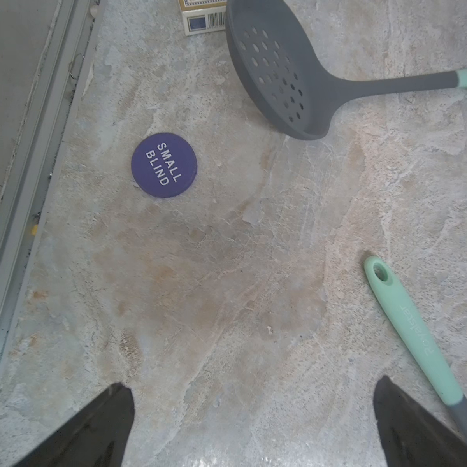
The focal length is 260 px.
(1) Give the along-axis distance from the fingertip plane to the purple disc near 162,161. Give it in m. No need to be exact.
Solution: The gripper's remaining advance to be level with the purple disc near 162,161 is 0.14 metres.
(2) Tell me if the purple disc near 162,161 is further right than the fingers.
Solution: Nope.
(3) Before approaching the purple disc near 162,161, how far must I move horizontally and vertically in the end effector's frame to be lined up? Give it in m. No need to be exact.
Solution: To center the purple disc near 162,161 on the tool axis, the gripper moves 0.07 metres left and 0.05 metres up.
